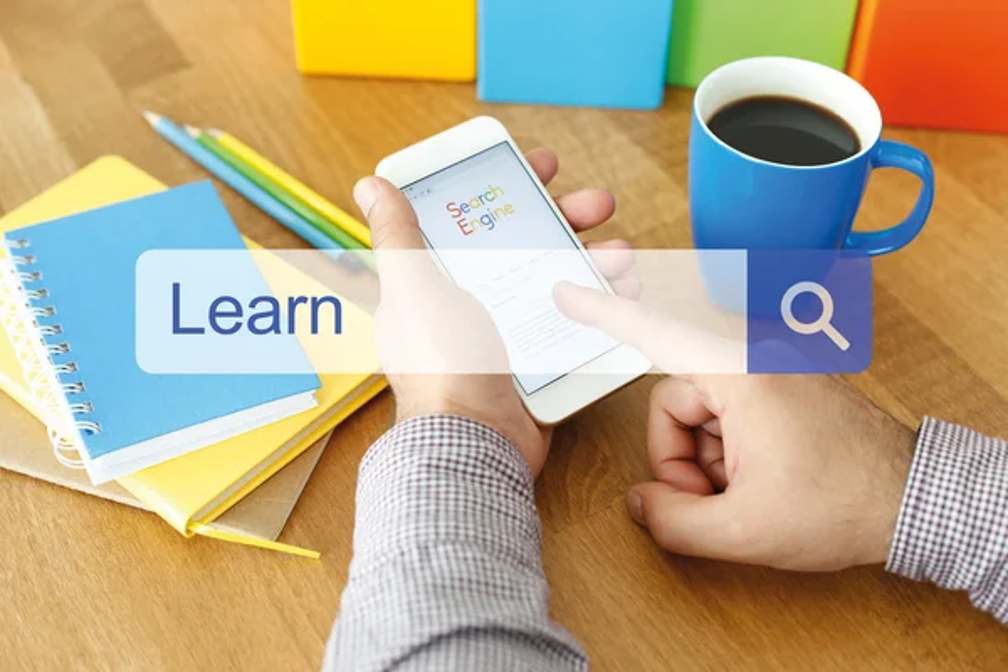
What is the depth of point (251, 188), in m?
0.812
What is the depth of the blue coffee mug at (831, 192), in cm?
68.9
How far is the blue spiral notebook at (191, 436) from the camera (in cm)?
67.5
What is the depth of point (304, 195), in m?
0.807
